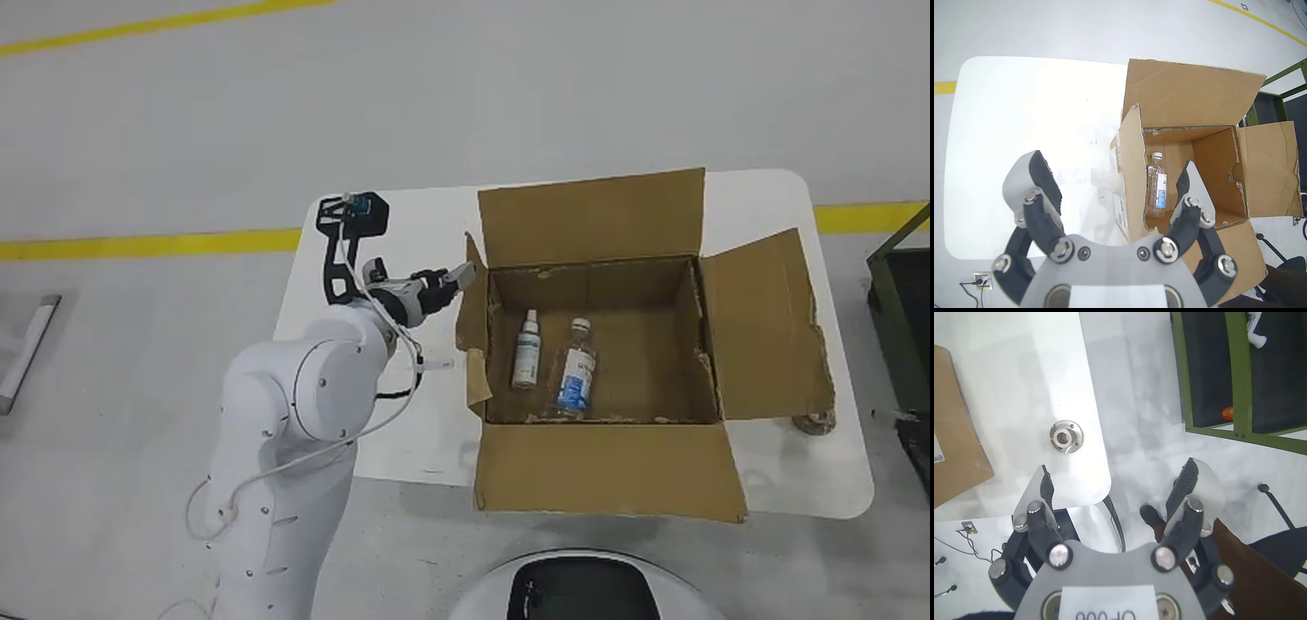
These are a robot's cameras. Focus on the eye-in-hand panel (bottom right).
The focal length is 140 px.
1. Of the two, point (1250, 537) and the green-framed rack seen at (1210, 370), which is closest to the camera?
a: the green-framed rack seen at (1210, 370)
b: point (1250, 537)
a
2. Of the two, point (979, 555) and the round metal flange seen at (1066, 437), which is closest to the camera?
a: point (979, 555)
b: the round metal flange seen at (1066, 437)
b
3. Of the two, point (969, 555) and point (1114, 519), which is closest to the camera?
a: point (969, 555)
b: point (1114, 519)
b
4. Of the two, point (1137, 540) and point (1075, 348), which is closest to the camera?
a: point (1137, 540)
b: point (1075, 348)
b
